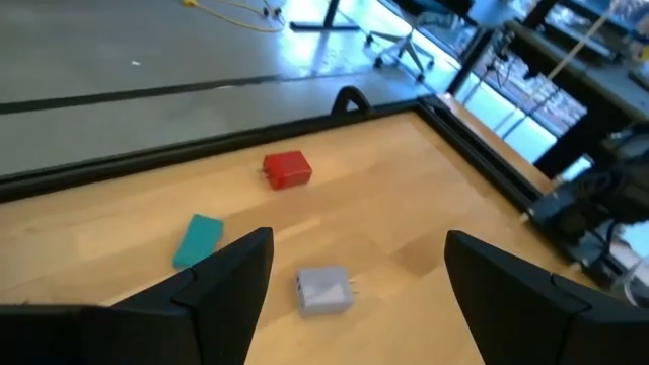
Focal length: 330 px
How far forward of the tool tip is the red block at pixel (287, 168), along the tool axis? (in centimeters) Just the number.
33.9
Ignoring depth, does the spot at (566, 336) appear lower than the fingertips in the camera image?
yes
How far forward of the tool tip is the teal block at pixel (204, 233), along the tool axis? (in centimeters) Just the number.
22.8
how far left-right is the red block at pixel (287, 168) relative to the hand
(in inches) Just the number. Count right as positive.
-2.6
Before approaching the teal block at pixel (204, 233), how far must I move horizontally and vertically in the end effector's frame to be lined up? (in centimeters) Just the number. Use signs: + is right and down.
-14.9, 12.0
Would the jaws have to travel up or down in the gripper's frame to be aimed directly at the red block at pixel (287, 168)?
down
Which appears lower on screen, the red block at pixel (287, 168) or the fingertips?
the fingertips
